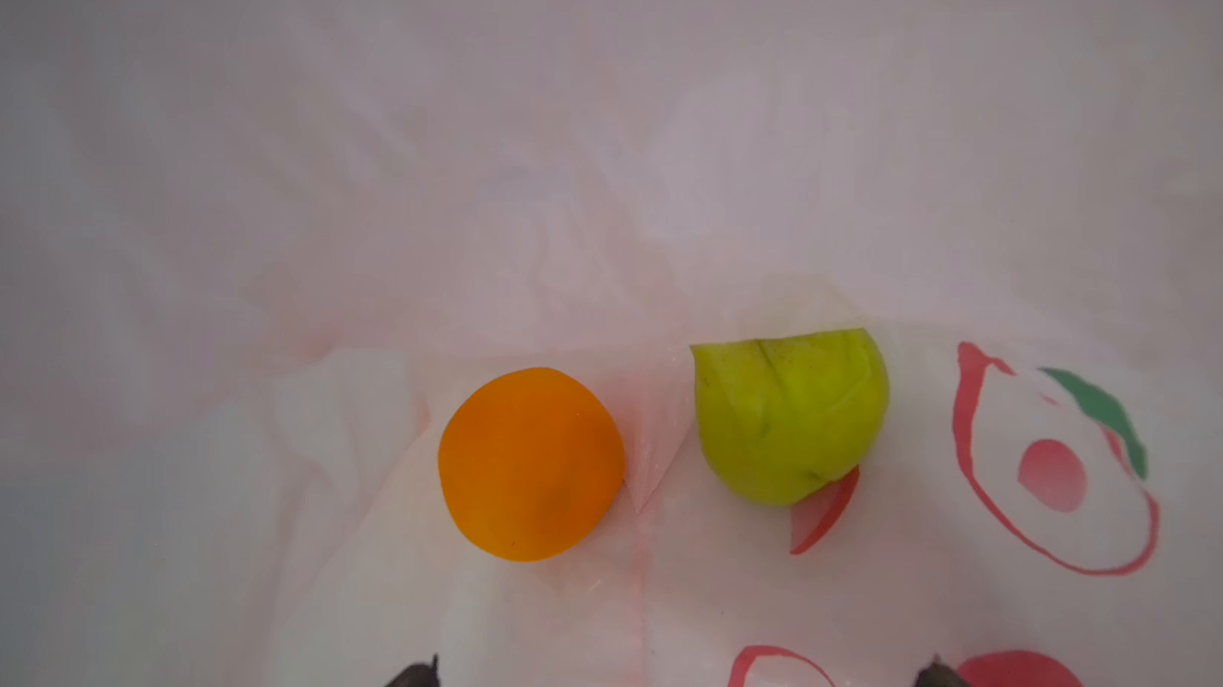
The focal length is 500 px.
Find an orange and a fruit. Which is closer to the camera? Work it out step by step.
Orange: pixel (533, 449), depth ≈ 18.6 cm
Fruit: pixel (790, 398), depth ≈ 16.4 cm
Depths: 16.4 < 18.6
Answer: fruit
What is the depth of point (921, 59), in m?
0.26
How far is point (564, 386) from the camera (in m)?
0.19
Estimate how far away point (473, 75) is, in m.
0.40
